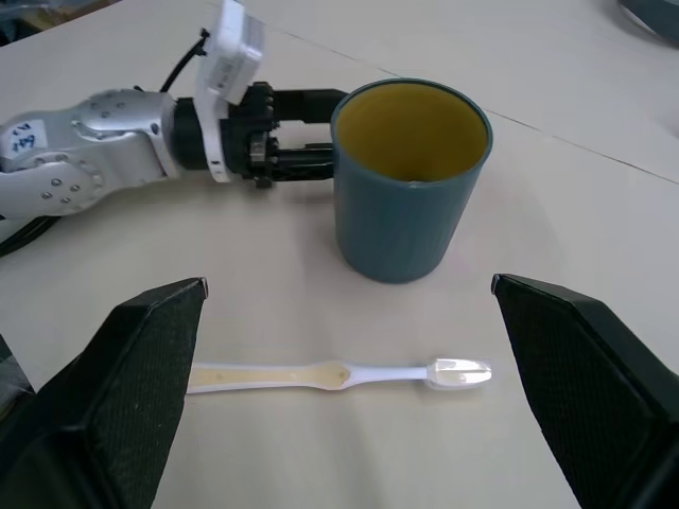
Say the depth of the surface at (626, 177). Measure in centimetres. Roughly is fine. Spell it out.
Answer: thirty-two centimetres
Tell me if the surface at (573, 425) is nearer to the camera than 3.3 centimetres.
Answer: no
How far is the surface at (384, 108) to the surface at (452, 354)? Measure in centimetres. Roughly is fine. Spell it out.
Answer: fifteen centimetres
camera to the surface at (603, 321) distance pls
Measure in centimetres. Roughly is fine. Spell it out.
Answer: seven centimetres
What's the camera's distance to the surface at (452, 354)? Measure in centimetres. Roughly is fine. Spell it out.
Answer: twenty-five centimetres
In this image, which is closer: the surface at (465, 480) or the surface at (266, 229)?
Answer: the surface at (465, 480)
